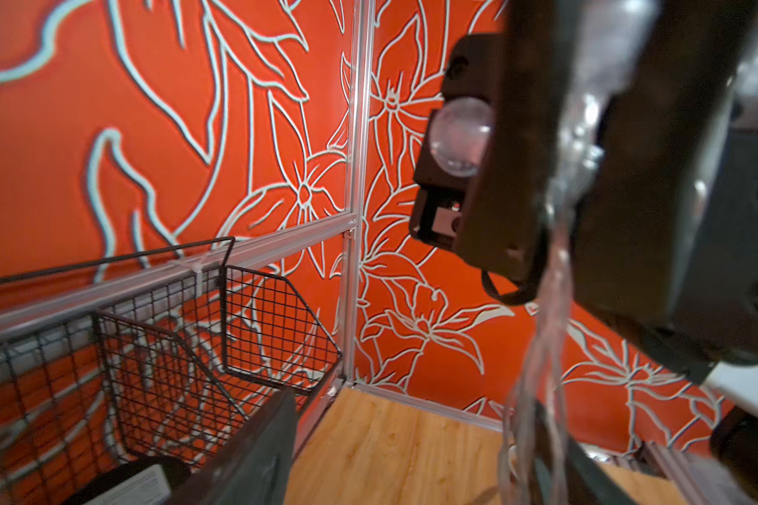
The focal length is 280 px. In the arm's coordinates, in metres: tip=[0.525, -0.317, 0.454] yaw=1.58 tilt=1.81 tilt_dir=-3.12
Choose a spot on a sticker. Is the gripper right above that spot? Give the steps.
Sticker: pixel (135, 486)
Spot straight below the gripper: below the image
Offset right in the image: about -0.180 m
Offset up in the image: about 0.074 m
Image right, in the arm's axes = (cos(yaw), sin(yaw)) = (cos(1.58), sin(1.58)) = (-0.009, 1.000)
Image up, in the arm's axes = (-sin(yaw), cos(yaw)) = (-1.000, -0.009)
Move = offset right * image right + offset up * image up = -0.180 * (-0.009, 1.000) + 0.074 * (-1.000, -0.009) = (-0.072, -0.181) m
New position = tip + move = (0.525, -0.317) + (-0.072, -0.181) = (0.453, -0.498) m
Distance to move = sqrt((-0.072)^2 + (-0.181)^2) = 0.195 m
Lined up (within 0.02 m)? 0.195 >= 0.02, so no
